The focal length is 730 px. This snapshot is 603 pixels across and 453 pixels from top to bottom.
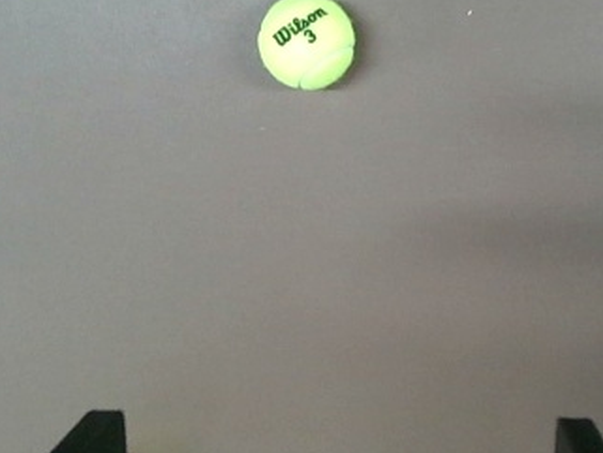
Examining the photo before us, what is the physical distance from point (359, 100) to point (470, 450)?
0.313m

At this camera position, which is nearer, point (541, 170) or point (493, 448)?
point (541, 170)

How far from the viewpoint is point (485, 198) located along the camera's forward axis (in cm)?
56.7

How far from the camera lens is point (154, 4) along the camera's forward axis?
0.562 m

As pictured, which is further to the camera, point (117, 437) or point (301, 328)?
point (301, 328)

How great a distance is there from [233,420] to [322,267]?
0.517ft

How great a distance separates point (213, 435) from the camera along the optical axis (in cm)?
65.0

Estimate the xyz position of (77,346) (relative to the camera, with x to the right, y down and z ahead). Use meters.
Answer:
(-0.186, 0.100, 0.644)

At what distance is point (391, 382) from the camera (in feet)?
2.025

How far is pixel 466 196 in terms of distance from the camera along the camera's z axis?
0.569 m

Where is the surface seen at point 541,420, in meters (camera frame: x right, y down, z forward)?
(0.205, 0.165, 0.609)

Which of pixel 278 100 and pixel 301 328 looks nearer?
pixel 278 100

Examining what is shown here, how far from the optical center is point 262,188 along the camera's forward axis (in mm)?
588

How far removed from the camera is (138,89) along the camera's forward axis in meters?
0.581

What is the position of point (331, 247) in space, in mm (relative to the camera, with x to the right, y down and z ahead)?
(26, 16, 594)

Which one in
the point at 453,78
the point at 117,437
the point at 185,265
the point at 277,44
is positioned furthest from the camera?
the point at 185,265

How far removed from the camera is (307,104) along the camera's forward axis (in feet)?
1.859

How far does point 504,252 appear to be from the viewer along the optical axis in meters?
0.576

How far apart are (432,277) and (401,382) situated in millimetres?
96

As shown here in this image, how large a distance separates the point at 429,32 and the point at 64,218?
0.328 meters

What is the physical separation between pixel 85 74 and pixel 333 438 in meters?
0.363

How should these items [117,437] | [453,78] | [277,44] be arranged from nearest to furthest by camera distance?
[117,437] < [277,44] < [453,78]

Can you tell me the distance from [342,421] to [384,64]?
303mm
